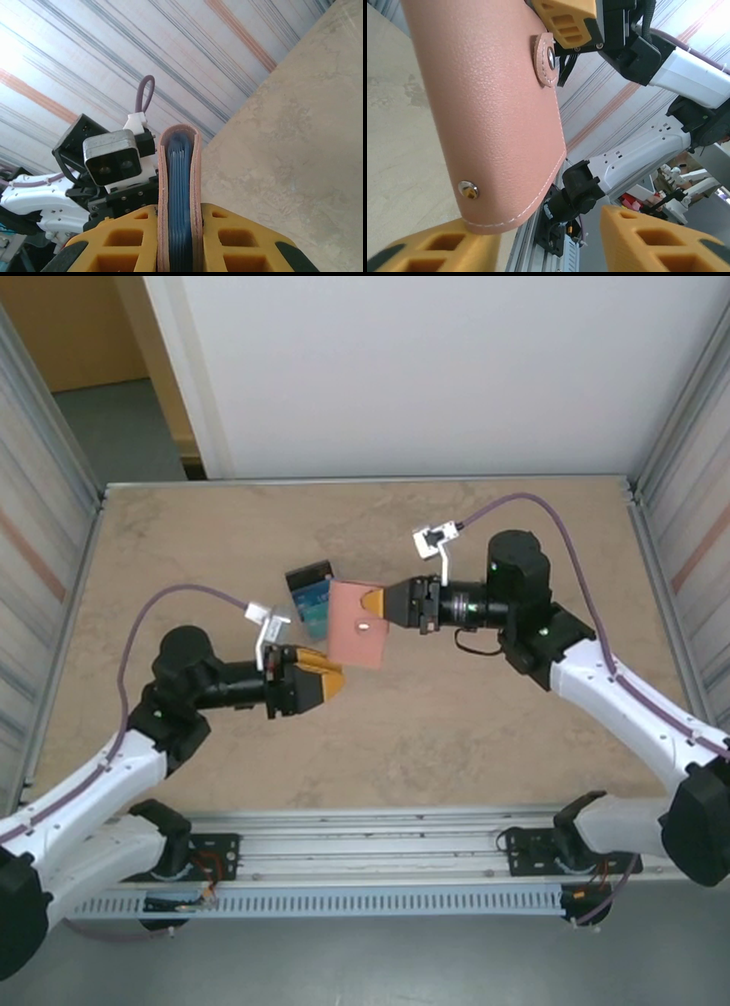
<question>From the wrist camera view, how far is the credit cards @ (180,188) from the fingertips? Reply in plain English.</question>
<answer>The credit cards @ (180,188) is located 2.3 cm from the end effector's fingertips.</answer>
